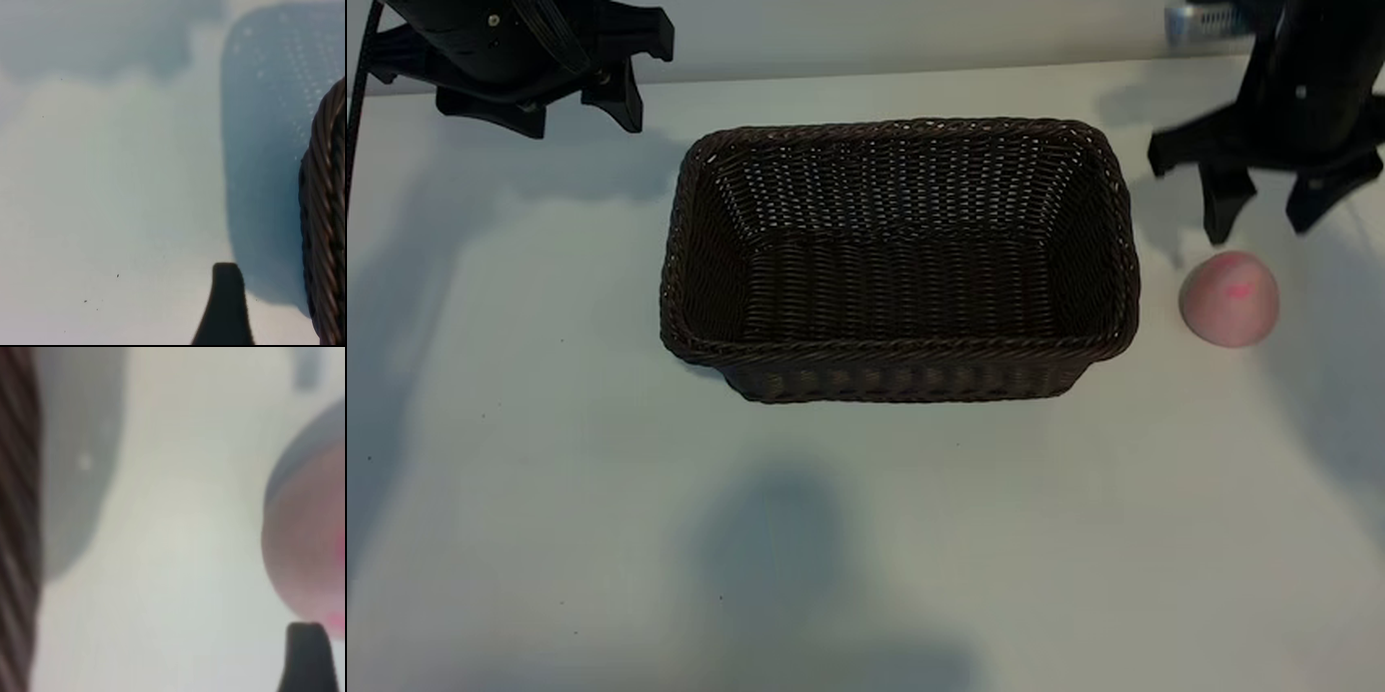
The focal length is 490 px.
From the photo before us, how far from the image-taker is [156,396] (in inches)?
5.05

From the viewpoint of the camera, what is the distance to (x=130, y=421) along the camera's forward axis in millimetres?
133

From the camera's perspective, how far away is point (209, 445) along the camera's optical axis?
134mm

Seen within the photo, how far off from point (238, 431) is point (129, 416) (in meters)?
0.029

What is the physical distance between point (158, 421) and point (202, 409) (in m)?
0.012

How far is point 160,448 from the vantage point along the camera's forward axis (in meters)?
0.135

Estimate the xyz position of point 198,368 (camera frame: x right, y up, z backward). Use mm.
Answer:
(7, 38, -124)

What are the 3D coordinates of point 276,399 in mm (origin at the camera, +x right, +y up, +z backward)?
(27, 31, -127)

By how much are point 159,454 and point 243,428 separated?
24mm

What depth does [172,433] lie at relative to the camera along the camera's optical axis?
0.132m

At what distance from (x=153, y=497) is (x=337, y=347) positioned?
64 millimetres

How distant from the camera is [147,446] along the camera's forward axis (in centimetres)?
13.5

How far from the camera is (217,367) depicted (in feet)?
0.406

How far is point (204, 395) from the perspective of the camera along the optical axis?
0.127m

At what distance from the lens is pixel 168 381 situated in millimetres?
126

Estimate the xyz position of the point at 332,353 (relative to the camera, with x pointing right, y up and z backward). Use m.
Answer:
(0.040, 0.042, -0.121)
